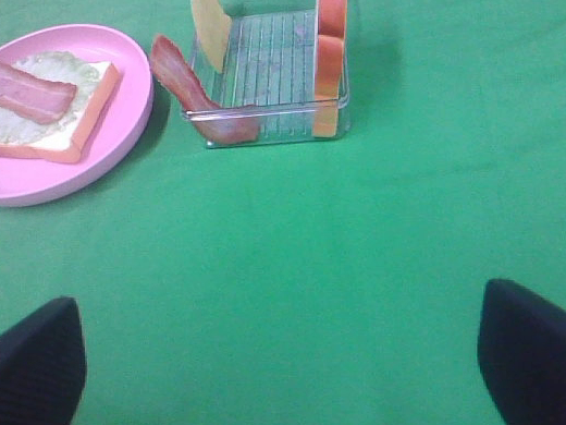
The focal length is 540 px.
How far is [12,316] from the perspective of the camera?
0.392 m

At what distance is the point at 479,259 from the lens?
359mm

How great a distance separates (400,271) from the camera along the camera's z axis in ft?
1.191

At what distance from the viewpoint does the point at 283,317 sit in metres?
0.359

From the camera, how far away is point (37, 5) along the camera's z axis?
608 millimetres

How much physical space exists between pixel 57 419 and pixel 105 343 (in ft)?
0.910

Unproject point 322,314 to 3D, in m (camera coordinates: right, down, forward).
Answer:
(0.026, 0.066, 0.356)

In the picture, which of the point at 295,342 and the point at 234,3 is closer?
the point at 295,342

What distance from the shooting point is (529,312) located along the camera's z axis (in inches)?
4.00

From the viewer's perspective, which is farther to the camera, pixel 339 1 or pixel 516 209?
pixel 516 209

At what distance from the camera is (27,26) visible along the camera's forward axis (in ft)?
1.927

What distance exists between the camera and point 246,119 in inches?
16.20

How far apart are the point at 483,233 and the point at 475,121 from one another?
0.325ft

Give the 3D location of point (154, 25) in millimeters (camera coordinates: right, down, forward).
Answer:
(-134, -194, 556)

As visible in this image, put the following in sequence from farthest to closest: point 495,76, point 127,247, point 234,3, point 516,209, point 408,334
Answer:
point 234,3, point 495,76, point 127,247, point 516,209, point 408,334

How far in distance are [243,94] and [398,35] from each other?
0.491 ft

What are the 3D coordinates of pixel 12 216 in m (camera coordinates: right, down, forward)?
(-0.219, 0.003, 0.440)

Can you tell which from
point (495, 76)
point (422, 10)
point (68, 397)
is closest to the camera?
point (68, 397)

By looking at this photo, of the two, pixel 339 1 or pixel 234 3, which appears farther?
pixel 234 3

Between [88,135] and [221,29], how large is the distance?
0.157 meters

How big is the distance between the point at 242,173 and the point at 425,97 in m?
0.161

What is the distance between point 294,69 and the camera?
0.482m

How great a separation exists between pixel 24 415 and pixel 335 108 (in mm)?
335
